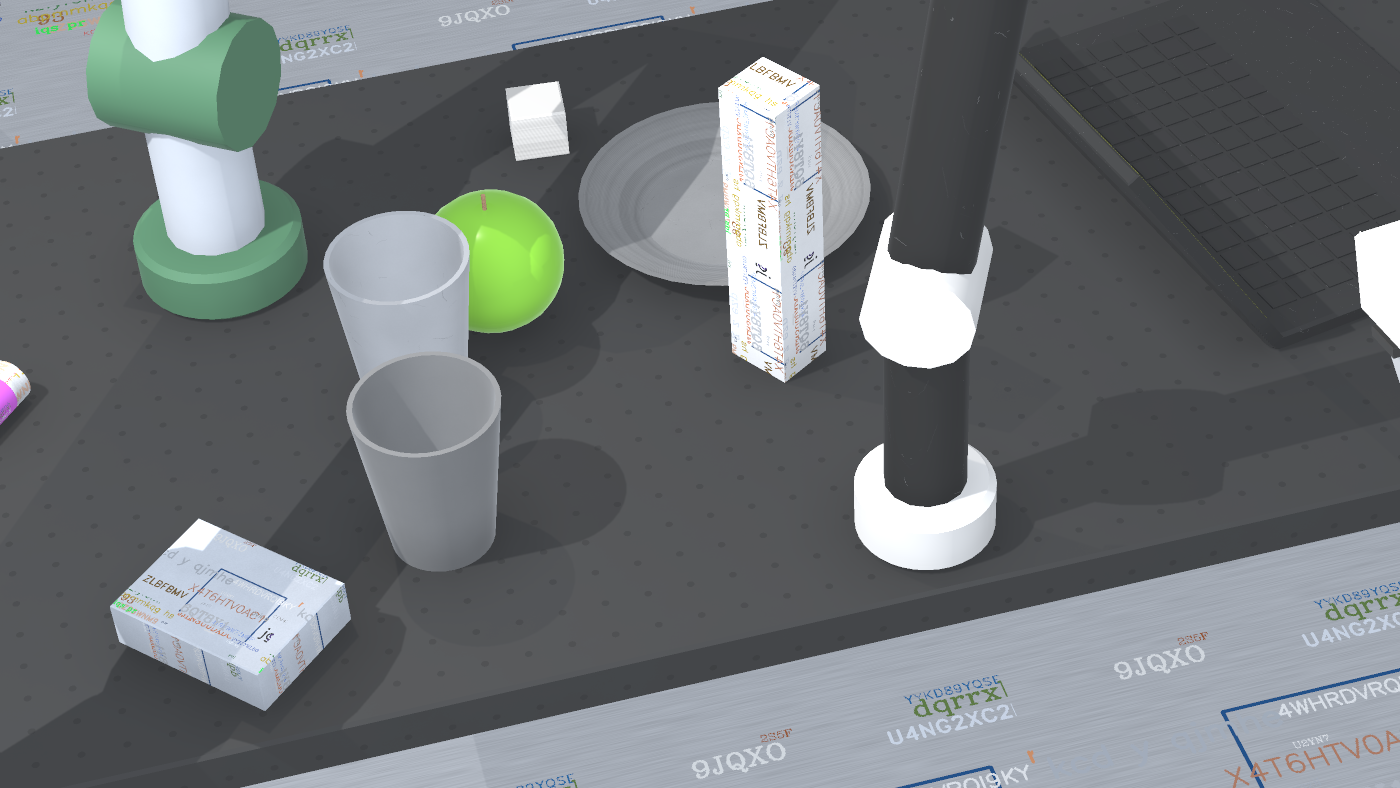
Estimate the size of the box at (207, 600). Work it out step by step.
Real span ≈ 10.2 cm
Edges: (145, 571), (318, 653)
Span in the image = sqrt((318 - 145)^2 + (653 - 571)^2) = 191 px
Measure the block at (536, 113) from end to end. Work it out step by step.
Real span ≈ 4.4 cm
Edges: (533, 85), (542, 157)
Span in the image = sqrt((542 - 533)^2 + (157 - 85)^2) = 73 px
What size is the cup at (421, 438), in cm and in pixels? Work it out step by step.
Real span ≈ 11.4 cm
Edges: (416, 567), (425, 352)
Span in the image = sqrt((425 - 416)^2 + (567 - 352)^2) = 215 px
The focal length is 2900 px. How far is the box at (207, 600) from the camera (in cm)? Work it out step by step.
Depth = focal length * real span / span in the image = 2900 * 10.2 / 191 = 154.9 cm
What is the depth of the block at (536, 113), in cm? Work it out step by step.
Depth = focal length * real span / span in the image = 2900 * 4.4 / 73 = 174.8 cm
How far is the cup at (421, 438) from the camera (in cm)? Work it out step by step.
Depth = focal length * real span / span in the image = 2900 * 11.4 / 215 = 153.8 cm
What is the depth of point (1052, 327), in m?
1.657
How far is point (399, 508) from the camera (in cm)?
150.2
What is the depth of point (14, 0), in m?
3.404
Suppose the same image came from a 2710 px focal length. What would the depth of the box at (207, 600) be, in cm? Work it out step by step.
Depth = focal length * real span / span in the image = 2710 * 10.2 / 191 = 144.7 cm
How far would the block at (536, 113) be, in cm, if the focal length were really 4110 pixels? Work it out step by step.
Depth = focal length * real span / span in the image = 4110 * 4.4 / 73 = 247.7 cm
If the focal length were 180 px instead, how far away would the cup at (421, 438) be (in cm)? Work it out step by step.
Depth = focal length * real span / span in the image = 180 * 11.4 / 215 = 9.5 cm
